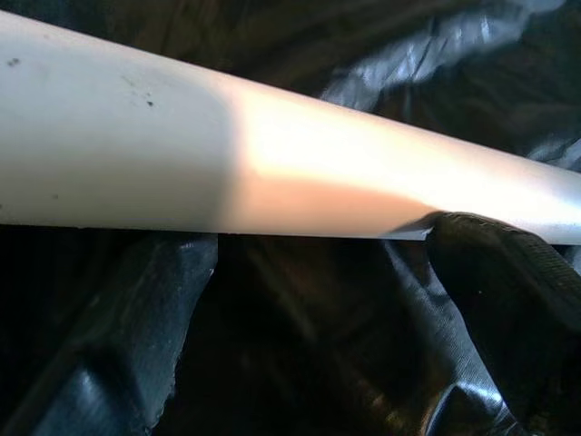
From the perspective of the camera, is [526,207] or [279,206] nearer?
[279,206]

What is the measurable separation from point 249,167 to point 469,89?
13.4cm

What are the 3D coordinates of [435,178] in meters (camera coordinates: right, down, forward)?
(0.035, -0.010, 0.091)

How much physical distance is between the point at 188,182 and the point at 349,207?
0.119 ft

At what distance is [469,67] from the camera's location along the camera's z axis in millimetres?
168

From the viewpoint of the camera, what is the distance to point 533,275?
0.212 ft

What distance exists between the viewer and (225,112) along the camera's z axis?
6.9cm

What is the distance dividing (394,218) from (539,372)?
0.139ft

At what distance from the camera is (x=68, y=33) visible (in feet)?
0.21

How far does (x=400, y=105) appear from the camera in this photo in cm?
13.5

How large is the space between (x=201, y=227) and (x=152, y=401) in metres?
0.03

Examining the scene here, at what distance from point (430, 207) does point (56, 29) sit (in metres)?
0.09

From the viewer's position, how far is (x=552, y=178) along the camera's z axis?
0.11 metres

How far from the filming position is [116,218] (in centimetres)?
6.8

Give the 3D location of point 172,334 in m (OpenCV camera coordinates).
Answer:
(-0.023, 0.022, 0.070)

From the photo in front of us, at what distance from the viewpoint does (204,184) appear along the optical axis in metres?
0.07

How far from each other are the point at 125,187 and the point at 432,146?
0.07 metres

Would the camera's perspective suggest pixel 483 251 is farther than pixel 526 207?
No

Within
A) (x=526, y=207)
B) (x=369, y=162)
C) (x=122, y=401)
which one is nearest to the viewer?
(x=122, y=401)

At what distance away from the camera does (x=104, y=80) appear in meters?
0.06

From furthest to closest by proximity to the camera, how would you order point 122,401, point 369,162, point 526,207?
point 526,207 > point 369,162 > point 122,401

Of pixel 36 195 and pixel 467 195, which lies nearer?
pixel 36 195

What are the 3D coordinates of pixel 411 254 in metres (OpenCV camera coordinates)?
(0.036, 0.011, 0.113)
